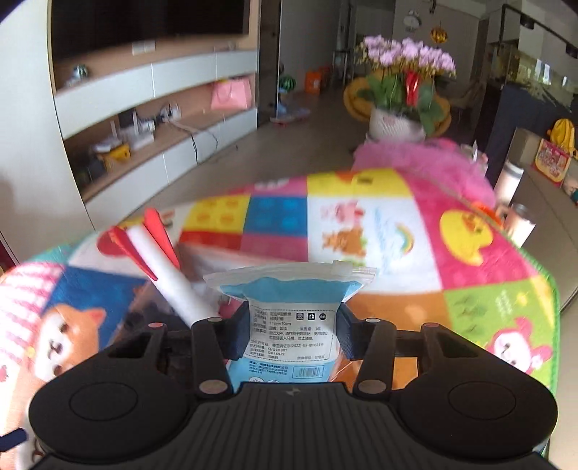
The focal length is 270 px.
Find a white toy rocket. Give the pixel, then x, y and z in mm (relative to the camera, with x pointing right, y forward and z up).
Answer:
(169, 274), at (-108, 218, -26)

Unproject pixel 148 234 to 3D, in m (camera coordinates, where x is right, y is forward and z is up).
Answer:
(-0.135, 0.227, 0.009)

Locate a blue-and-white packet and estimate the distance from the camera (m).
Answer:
[293,325], 0.117 m

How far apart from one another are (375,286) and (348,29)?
600.1 centimetres

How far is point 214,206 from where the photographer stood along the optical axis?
438 millimetres

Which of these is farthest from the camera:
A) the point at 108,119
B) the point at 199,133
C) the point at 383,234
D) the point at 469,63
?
the point at 469,63

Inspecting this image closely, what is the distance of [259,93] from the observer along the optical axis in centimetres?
207.0

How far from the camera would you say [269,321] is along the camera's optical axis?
11.7 centimetres

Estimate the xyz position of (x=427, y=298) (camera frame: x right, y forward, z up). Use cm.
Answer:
(18.7, 33.7, -7.5)

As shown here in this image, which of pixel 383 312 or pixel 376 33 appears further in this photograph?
pixel 376 33

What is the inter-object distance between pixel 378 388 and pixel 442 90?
4559 mm

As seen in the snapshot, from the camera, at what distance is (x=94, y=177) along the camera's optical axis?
1031mm

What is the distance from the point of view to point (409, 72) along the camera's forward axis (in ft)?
2.640

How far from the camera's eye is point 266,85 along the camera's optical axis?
2128 millimetres

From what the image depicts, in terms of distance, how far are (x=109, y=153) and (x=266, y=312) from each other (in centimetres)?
141.9

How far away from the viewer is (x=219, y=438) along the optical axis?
41 mm

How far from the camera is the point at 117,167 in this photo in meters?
1.149

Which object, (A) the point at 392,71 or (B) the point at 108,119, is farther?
(B) the point at 108,119

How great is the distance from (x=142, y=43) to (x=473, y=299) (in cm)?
176.3
